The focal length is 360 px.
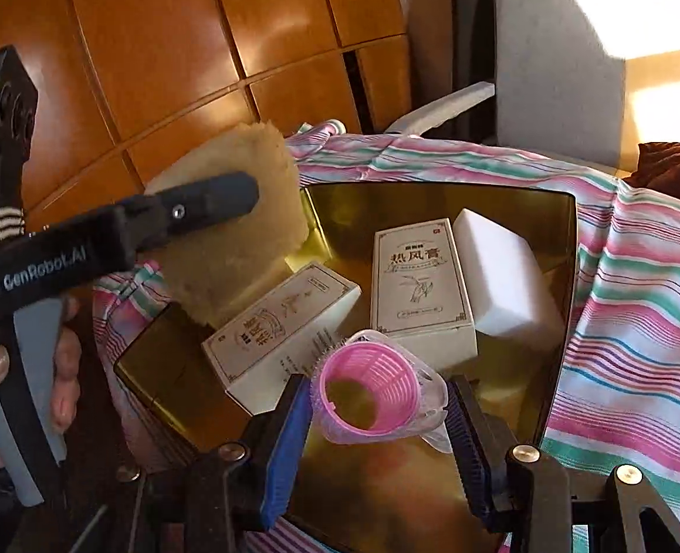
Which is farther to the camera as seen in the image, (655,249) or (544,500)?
(655,249)

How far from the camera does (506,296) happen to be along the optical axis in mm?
168

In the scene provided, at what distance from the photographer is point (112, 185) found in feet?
2.381

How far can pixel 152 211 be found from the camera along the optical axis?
9.8 cm

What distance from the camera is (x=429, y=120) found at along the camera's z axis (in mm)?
708

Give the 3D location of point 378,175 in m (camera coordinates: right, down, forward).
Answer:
(0.050, -0.134, 0.465)

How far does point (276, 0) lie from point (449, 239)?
1.031m

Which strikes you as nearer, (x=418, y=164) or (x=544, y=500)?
(x=544, y=500)

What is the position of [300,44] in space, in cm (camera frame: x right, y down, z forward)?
(-13.9, -70.5, 93.2)

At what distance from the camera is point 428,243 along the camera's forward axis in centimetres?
21.0

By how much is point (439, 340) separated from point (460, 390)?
0.064 m

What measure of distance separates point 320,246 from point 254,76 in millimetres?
774

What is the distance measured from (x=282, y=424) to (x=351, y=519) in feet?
0.334

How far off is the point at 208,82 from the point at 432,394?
0.953m

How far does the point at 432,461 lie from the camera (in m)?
0.162

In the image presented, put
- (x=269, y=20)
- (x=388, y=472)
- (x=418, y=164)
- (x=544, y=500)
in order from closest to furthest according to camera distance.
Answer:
(x=544, y=500), (x=388, y=472), (x=418, y=164), (x=269, y=20)

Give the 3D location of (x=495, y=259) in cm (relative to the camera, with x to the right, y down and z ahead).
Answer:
(8.9, -1.0, 19.4)

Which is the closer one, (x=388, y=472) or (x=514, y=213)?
(x=388, y=472)

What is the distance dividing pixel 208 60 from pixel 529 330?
96.2cm

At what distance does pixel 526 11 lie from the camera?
65.6cm

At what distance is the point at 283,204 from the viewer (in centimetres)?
14.6

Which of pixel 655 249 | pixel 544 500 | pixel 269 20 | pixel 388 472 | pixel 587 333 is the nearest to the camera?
pixel 544 500

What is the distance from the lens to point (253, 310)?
0.219 m
